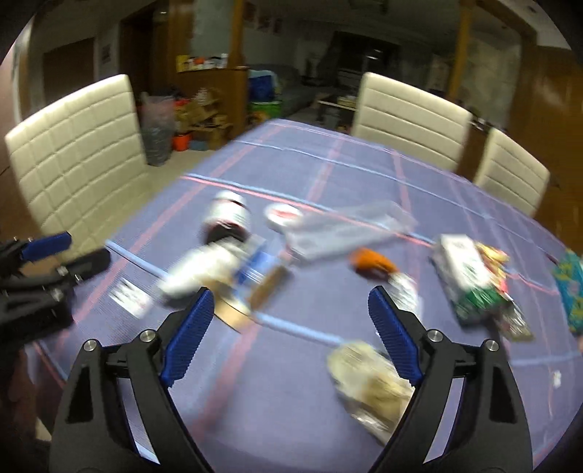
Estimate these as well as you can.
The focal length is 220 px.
Input: Could you estimate how far the surface at (251,351) is from the camera?
Output: 15.4 centimetres.
Input: Depth to the surface at (308,334), please.
Output: 17.1 centimetres.
Input: distance camera the surface at (299,274)
Output: 21.4 centimetres.
Input: What's the depth to the surface at (338,253)?
Output: 24.0 centimetres.
Input: For the surface at (384,258) and the surface at (269,412), how much farther from the camera is the first?
Output: 8.8 centimetres.
Input: The surface at (474,290) is how far from the camera?
Output: 16.6 centimetres.
